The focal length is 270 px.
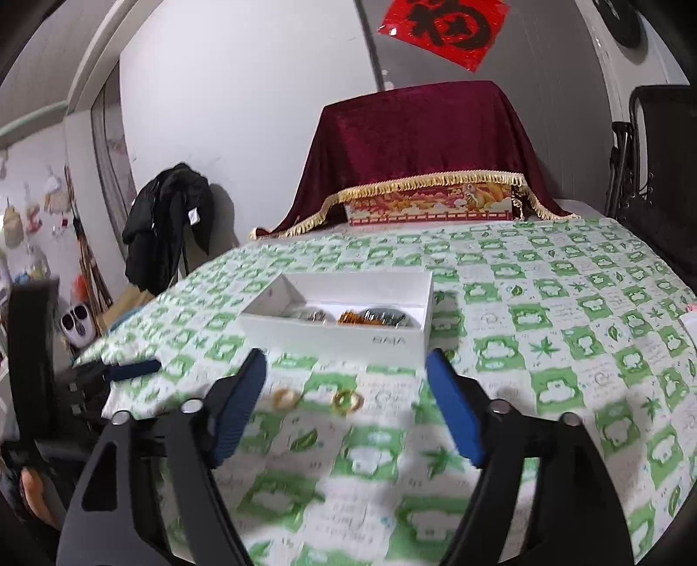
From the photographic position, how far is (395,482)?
5.02 inches

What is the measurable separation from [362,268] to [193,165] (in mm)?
1127

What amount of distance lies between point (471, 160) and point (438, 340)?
16.64 inches

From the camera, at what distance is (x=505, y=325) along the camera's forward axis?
22.5 cm

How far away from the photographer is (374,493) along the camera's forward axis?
0.402ft

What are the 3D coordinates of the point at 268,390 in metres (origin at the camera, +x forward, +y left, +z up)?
(0.219, 0.070, -0.094)

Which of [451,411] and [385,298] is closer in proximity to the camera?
[451,411]

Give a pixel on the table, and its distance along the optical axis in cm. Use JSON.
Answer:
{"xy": [566, 331], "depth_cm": 18.9}

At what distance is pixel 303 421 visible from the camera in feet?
0.603

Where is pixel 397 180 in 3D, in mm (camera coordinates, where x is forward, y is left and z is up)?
(549, -110, 229)

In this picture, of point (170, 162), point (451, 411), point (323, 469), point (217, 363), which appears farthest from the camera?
point (170, 162)

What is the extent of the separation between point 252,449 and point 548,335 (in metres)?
0.273

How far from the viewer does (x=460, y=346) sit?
0.220 meters

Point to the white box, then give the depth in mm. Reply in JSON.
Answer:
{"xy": [349, 335], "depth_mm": 216}

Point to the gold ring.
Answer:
[347,402]

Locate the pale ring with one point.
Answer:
[285,399]

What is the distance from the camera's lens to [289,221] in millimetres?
684

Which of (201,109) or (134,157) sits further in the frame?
(134,157)

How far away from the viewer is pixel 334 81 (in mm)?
680

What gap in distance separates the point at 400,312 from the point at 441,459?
0.163m

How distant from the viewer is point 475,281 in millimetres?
302
